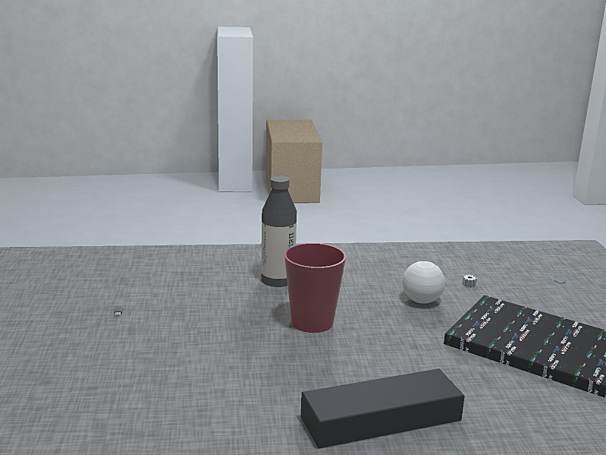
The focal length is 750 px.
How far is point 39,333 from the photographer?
106.6 cm

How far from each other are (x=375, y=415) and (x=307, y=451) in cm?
8.7

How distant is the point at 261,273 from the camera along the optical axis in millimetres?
1246

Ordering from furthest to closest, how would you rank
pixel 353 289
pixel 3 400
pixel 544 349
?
1. pixel 353 289
2. pixel 544 349
3. pixel 3 400

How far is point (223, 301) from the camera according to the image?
1173 mm

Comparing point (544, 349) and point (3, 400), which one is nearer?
point (3, 400)

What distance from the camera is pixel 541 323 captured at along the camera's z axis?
3.621ft

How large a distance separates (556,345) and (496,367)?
0.098m

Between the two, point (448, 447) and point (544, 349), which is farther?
point (544, 349)

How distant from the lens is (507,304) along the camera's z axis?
115.5cm

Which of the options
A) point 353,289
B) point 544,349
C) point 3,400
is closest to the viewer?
point 3,400

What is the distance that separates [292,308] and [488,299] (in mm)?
315

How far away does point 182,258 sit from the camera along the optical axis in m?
1.321

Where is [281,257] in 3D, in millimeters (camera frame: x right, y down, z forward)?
(-34, 48, 1208)

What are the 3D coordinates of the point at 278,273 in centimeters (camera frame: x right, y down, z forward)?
(-4.0, 7.4, 121.8)

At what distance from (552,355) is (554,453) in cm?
19.6

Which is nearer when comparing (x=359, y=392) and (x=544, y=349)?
(x=359, y=392)

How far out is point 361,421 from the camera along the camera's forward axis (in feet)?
2.794

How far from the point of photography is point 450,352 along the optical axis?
3.453 ft

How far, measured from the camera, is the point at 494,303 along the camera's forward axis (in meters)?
1.159

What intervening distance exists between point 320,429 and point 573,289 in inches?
24.16

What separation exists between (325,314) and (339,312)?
0.246 feet

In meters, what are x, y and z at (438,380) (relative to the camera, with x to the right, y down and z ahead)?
(0.166, 0.188, 0.916)
